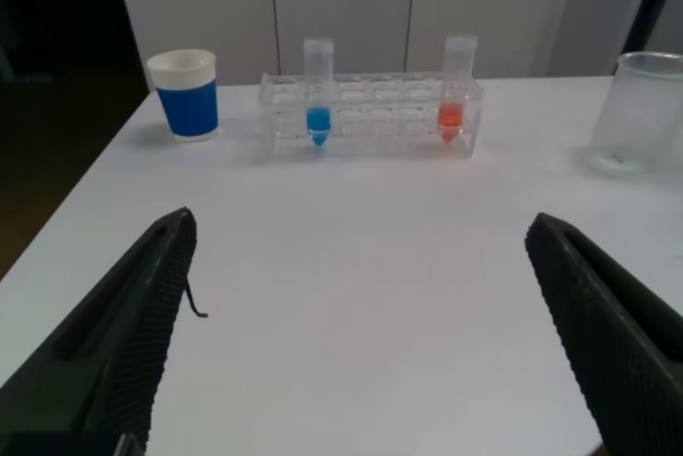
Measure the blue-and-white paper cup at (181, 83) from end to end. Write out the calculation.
True size ≈ 10.7 cm
Edge pixels: (180, 50), (184, 140)
Size in pixels = √((184 - 180)² + (140 - 50)²) = 90 px
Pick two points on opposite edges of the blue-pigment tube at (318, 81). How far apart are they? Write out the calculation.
True size ≈ 11.0 cm
Edge pixels: (318, 38), (318, 144)
Size in pixels = 144 - 38 = 106 px
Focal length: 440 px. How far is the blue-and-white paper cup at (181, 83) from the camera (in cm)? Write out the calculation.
Depth = focal length × true size / size in pixels = 440 × 10.7 / 90 = 52.3 cm
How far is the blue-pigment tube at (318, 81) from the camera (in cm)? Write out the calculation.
Depth = focal length × true size / size in pixels = 440 × 11.0 / 106 = 45.7 cm
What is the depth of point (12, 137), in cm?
230.3
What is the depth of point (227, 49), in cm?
129.9
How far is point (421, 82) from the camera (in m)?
0.502
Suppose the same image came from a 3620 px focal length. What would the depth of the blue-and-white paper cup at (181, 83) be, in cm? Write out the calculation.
Depth = focal length × true size / size in pixels = 3620 × 10.7 / 90 = 430.4 cm
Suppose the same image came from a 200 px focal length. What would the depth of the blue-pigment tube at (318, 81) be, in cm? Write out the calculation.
Depth = focal length × true size / size in pixels = 200 × 11.0 / 106 = 20.8 cm
